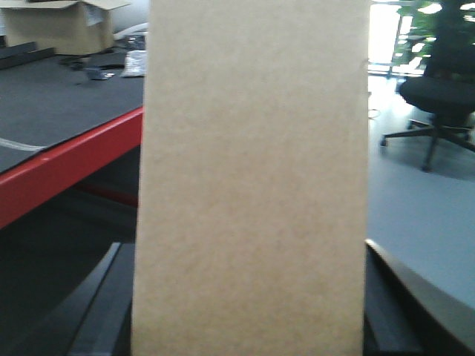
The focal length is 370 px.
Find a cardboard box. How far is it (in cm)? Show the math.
Pixel: (252, 170)
Edges: (140, 174), (367, 181)
Size in the image = sqrt((367 - 140)^2 + (181 - 174)^2) = 227 px
True size ≈ 4.9 cm
Distance = focal length * true size / size in the image = 370 * 4.9 / 227 = 8.0 cm
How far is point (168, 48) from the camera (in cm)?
8.2
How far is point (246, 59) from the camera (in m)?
0.081
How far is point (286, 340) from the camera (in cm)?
8.0
